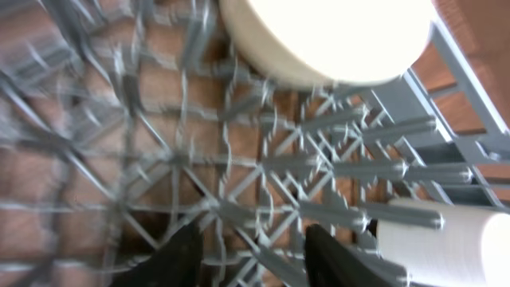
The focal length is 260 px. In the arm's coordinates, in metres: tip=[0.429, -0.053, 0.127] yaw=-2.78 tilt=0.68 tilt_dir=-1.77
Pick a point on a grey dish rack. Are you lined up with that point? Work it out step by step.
Grey dish rack: pixel (263, 183)
Spot straight below the gripper: (192, 204)
Gap right in the picture ≈ 0.063 m
Gap up in the picture ≈ 0.016 m
Picture right, in the arm's axes = (cos(yaw), sin(yaw)) = (cos(-2.78), sin(-2.78)) = (-0.935, -0.354)
Picture up, in the arm's axes = (-sin(yaw), cos(yaw)) = (0.354, -0.935)
Move = gap right × picture right + gap up × picture up = 0.063 × (-0.935, -0.354) + 0.016 × (0.354, -0.935) = (-0.053, -0.037) m
Target = tip + move = (0.429, -0.053) + (-0.053, -0.037) = (0.376, -0.090) m
Distance to move = √((-0.053)² + (-0.037)²) = 0.065 m
Lined up (within 0.02 m)? 0.065 ≥ 0.02, so no
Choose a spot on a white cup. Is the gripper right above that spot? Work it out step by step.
White cup: pixel (446, 238)
Spot straight below the gripper: (192, 204)
Gap right in the picture ≈ 0.183 m
Gap up in the picture ≈ -0.025 m
Picture right, in the arm's axes = (cos(yaw), sin(yaw)) = (cos(-2.78), sin(-2.78)) = (-0.935, -0.354)
Picture up, in the arm's axes = (-sin(yaw), cos(yaw)) = (0.354, -0.935)
Move = gap right × picture right + gap up × picture up = 0.183 × (-0.935, -0.354) + (-0.025) × (0.354, -0.935) = (-0.180, -0.041) m
Target = tip + move = (0.429, -0.053) + (-0.180, -0.041) = (0.249, -0.094) m
Distance to move = √((-0.180)² + (-0.041)²) = 0.185 m
Lined up (within 0.02 m)? 0.185 ≥ 0.02, so no
